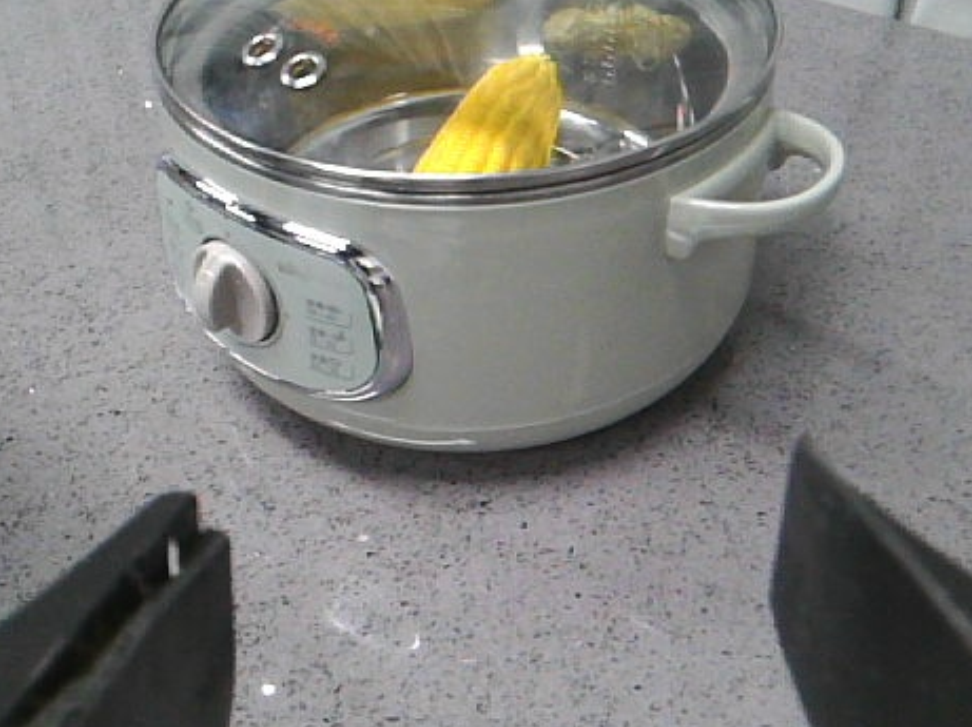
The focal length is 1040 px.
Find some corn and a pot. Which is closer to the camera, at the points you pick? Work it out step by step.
Corn: pixel (498, 129), depth ≈ 43.5 cm
Pot: pixel (467, 310), depth ≈ 34.1 cm
Comparison: 34.1 < 43.5
Closer to the camera: pot
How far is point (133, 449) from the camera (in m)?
0.422
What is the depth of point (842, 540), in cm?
9.6
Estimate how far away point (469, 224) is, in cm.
32.1
